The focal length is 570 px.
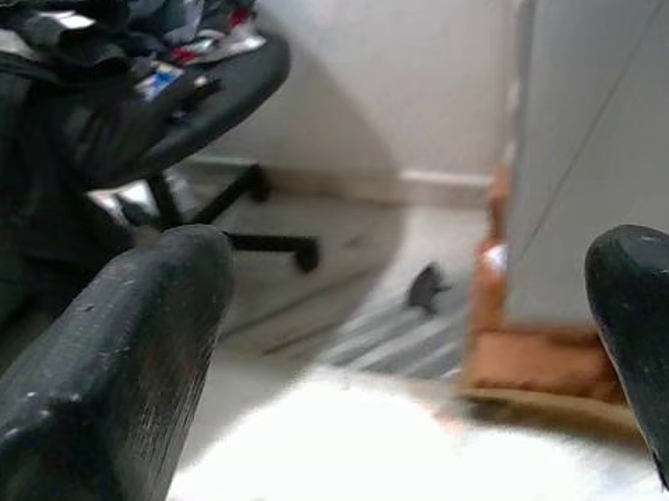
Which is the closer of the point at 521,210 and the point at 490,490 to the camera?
the point at 521,210

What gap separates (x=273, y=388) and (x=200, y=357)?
987 mm

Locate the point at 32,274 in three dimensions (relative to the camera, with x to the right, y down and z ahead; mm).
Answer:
(-449, 35, 888)

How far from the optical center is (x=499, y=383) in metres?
0.913

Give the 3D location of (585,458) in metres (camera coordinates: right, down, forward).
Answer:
(0.386, 0.320, 0.862)

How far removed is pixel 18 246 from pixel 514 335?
782mm

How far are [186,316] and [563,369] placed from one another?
92.6 centimetres

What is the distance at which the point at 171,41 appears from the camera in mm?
929

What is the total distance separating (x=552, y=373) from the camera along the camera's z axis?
2.958 ft

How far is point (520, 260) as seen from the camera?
2.392 ft

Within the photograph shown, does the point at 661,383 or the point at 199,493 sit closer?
the point at 661,383

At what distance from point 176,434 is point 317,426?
934 millimetres

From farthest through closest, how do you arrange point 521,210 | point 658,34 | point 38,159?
1. point 38,159
2. point 521,210
3. point 658,34

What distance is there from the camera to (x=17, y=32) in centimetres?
76.6

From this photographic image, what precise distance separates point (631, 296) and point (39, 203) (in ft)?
2.823

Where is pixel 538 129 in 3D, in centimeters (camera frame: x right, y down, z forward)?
(20.8, -12.4, 56.4)

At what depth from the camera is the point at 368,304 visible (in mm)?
1165

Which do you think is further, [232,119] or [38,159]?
[232,119]

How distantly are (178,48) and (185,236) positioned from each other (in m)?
0.933

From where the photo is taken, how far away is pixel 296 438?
3.166 feet

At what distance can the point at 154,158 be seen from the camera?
2.801 ft

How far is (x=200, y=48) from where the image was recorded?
3.111ft

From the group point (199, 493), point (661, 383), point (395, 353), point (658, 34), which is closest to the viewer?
point (661, 383)
